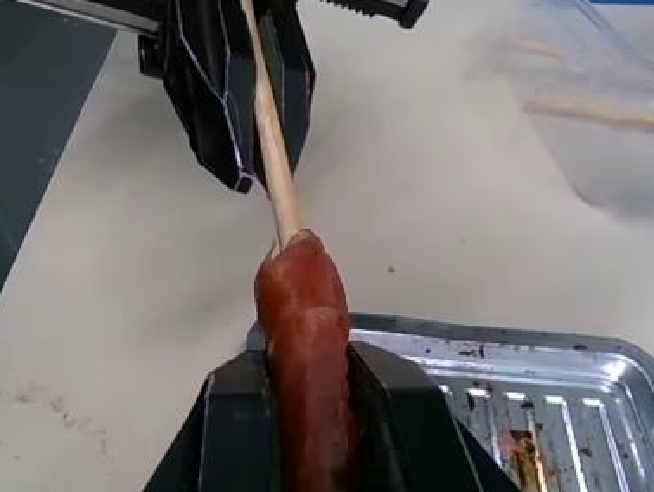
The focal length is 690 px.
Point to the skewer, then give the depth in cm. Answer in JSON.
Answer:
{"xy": [270, 156], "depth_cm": 15.1}

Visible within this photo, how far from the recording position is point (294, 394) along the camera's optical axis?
0.080 m

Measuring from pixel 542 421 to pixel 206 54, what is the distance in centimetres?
13.9

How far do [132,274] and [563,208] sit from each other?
17.7 centimetres

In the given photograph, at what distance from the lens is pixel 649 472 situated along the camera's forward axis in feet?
0.631

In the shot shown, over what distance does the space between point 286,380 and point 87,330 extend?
0.152 meters

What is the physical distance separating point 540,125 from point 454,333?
163 millimetres

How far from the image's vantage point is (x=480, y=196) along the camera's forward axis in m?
0.293

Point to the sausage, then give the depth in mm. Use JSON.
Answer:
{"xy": [314, 364], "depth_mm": 83}

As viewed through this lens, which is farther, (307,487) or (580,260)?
(580,260)

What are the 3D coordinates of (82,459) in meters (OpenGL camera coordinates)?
(-0.069, -0.060, -0.182)

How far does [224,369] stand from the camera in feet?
0.270

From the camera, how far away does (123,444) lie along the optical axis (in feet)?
0.617

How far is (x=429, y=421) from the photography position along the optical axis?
7.1 centimetres

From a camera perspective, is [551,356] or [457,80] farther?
[457,80]

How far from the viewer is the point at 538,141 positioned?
0.328 metres

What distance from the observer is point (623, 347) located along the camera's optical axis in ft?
0.713

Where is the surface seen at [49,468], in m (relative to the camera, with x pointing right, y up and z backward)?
(-0.077, -0.061, -0.179)

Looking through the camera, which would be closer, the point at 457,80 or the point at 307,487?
the point at 307,487
